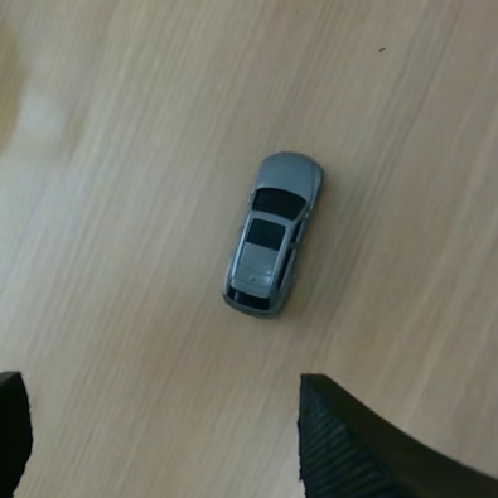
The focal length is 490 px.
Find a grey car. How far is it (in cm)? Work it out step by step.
Location: (271, 233)
Endpoints: (248, 313), (297, 153)
Size in the image = √((297 − 248)² + (313 − 153)²) = 167 px
Actual size ≈ 6.6 cm
Distance = focal length × actual size ÷ size in the image = 490 × 6.6 ÷ 167 = 19.4 cm
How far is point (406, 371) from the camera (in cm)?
18.5
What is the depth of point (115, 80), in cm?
24.4
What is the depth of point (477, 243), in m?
0.181
